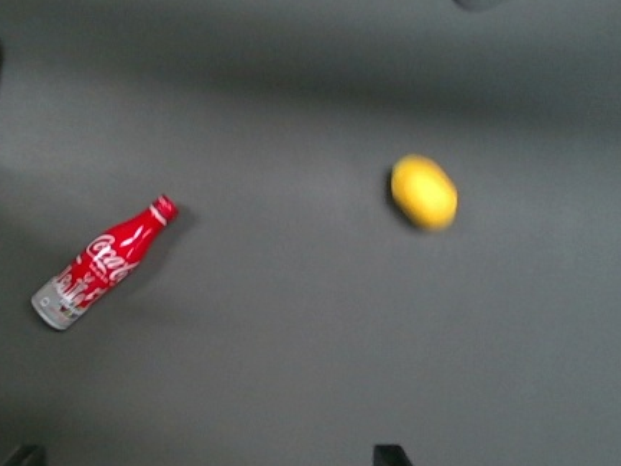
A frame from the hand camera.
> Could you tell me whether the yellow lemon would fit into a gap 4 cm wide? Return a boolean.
false
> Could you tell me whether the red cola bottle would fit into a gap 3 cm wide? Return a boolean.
false
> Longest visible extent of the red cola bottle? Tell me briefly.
Roughly 19.2 cm.
